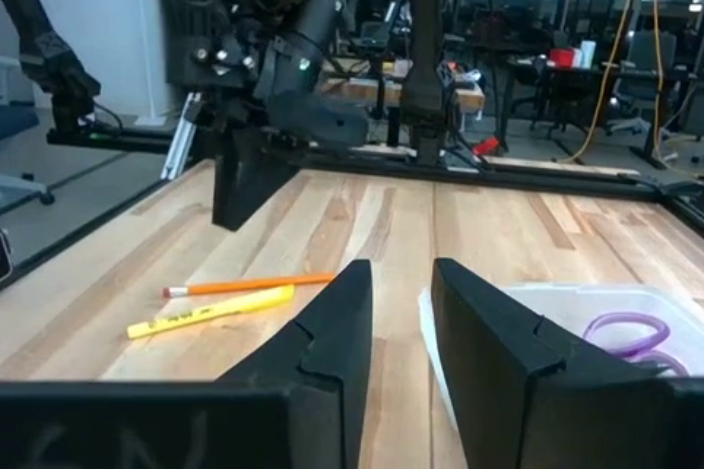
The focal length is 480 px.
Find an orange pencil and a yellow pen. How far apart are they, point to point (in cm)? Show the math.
Orange pencil: at (209, 288), depth: about 42.2 cm
Yellow pen: at (263, 300), depth: about 41.2 cm
Offset in the image plane: about 5.1 cm
Depth offset = 42.2 - 41.2 = 1.0 cm
Straight-line distance = sqrt(offset in the image plane^2 + depth offset^2) = sqrt(5.1^2 + 1.0^2) = 5.2 cm
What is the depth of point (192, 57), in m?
0.309
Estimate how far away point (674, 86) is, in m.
3.588
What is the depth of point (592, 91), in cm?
357.8
